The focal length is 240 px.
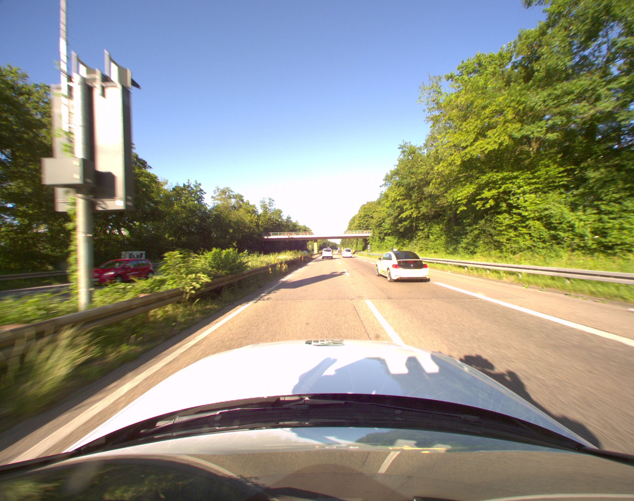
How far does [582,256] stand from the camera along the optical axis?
1092 cm

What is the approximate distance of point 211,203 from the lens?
43.1 meters

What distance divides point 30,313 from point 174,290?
2.13 metres

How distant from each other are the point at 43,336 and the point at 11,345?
0.25 metres

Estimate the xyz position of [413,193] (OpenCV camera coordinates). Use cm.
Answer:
(957, -573, 2479)

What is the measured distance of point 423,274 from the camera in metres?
9.57

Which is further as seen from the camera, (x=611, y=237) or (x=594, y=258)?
(x=594, y=258)

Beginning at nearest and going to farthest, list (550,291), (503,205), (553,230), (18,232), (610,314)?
(610,314) < (550,291) < (553,230) < (503,205) < (18,232)

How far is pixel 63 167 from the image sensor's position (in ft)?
13.3

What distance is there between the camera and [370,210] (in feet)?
248

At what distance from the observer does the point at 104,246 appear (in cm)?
2198

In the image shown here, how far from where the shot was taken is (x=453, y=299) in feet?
23.4

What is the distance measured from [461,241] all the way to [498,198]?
566 cm

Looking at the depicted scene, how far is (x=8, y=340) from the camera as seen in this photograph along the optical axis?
2.48 meters

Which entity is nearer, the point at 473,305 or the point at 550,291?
the point at 473,305

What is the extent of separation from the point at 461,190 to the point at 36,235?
1181 inches

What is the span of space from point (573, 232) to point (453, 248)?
33.0 feet

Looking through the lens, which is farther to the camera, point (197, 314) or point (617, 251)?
point (617, 251)

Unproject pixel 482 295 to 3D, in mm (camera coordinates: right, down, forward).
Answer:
(5216, 1473, 7668)

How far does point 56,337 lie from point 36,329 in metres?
0.27

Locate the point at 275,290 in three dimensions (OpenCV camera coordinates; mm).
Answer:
(-1731, 1553, 8930)

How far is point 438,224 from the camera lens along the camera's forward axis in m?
25.7

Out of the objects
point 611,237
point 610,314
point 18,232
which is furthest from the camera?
point 18,232
